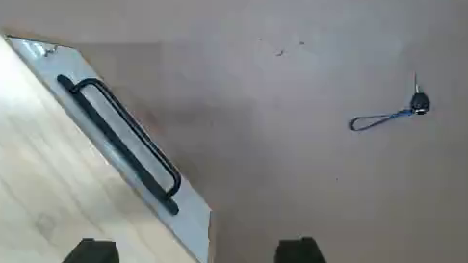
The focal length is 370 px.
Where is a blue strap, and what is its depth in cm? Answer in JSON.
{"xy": [406, 112], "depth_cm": 58.1}
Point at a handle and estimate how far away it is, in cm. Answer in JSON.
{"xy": [165, 196], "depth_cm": 42.5}
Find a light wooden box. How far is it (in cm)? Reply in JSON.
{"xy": [19, 178], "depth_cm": 37.9}
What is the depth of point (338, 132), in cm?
58.6
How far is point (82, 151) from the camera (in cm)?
37.6
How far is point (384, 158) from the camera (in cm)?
59.2
